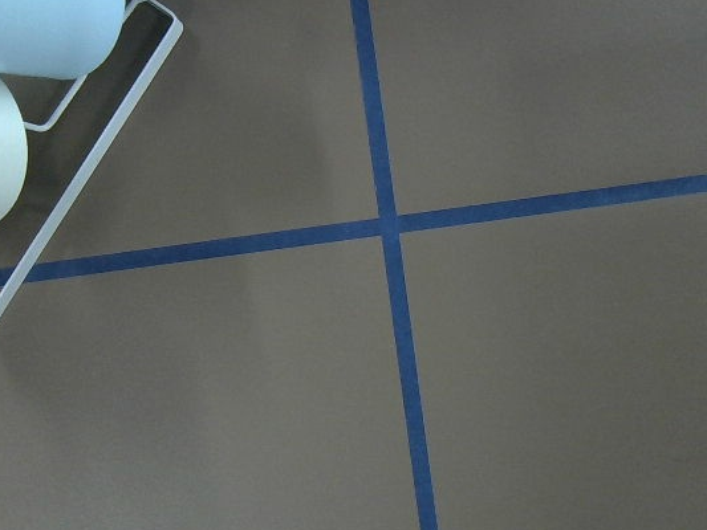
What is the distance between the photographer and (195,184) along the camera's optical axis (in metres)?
0.34

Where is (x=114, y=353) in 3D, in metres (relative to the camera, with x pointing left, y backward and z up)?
(0.134, -0.347, -0.050)

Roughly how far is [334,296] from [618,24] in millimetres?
216

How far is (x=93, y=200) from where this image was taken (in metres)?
0.34

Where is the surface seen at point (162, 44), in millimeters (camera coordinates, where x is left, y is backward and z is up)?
(102, -326, 118)

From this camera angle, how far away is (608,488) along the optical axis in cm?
34.9

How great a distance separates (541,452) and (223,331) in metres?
0.19

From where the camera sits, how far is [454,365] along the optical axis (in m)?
0.35

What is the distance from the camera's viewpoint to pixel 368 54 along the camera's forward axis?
1.110 ft

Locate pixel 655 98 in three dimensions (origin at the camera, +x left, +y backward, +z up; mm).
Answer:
(-166, -339, 91)

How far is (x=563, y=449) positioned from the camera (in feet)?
1.14

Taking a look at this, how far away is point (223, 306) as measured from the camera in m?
0.34

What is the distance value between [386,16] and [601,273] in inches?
7.28

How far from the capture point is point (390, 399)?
1.139ft

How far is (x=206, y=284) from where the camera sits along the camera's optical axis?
0.34m

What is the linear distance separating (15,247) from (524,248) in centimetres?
28.4

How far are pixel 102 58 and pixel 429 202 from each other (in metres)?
0.18

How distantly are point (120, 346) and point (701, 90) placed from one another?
13.86 inches
